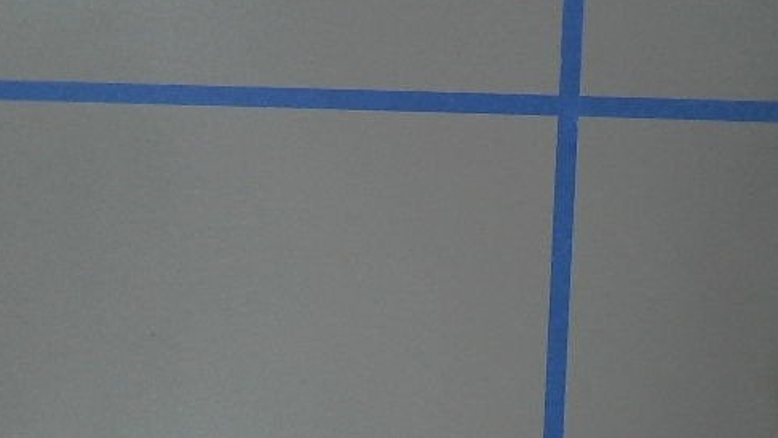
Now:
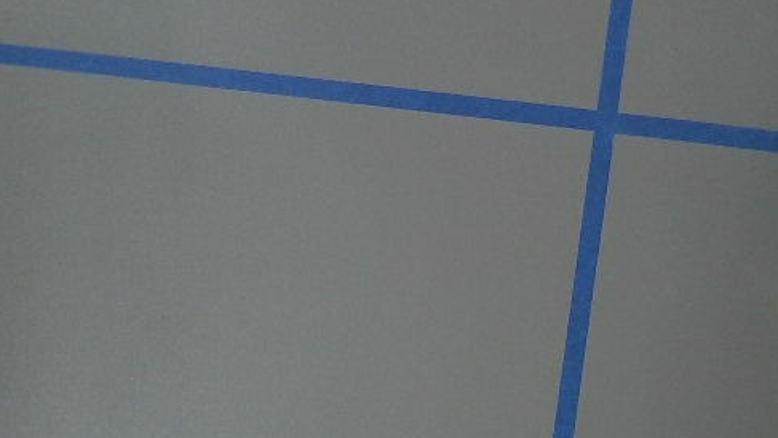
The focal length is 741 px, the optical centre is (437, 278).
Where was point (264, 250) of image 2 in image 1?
[246, 259]
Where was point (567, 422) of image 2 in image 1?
[557, 403]
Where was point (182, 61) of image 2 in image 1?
[151, 82]
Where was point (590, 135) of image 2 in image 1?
[554, 120]
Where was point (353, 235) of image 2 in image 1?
[332, 238]
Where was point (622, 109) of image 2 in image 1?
[583, 92]
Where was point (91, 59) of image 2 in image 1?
[62, 88]
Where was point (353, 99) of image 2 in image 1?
[321, 105]
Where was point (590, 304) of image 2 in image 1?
[569, 285]
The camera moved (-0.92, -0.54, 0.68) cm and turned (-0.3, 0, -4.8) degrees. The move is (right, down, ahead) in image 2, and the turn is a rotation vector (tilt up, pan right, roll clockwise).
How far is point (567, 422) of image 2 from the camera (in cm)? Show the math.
Match in image 1: (557, 403)
Lens distortion: small
Corrected for the turn = (557, 403) rotated by (0.3, 0, 4.8) degrees = (546, 409)
Parallax in x = 546 - 567 = -21 px
Pixels from centre = 546 - 437 = 109 px
Depth = (focal length * move right - pixels from centre * move ahead) / parallax = (741 * (-0.92) - 109 * 0.68) / (-21) = (-681.72 - 74.12) / (-21) = -755.84 / (-21) = 36.0 cm
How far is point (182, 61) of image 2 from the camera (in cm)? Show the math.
Match in image 1: (151, 82)
Lens distortion: small
Corrected for the turn = (151, 82) rotated by (0.3, 0, 4.8) degrees = (168, 55)
Parallax in x = 168 - 182 = -14 px
Pixels from centre = 168 - 437 = -269 px
Depth = (focal length * move right - pixels from centre * move ahead) / parallax = (741 * (-0.92) - (-269) * 0.68) / (-14) = (-681.72 - (-182.92)) / (-14) = -498.8 / (-14) = 35.6 cm
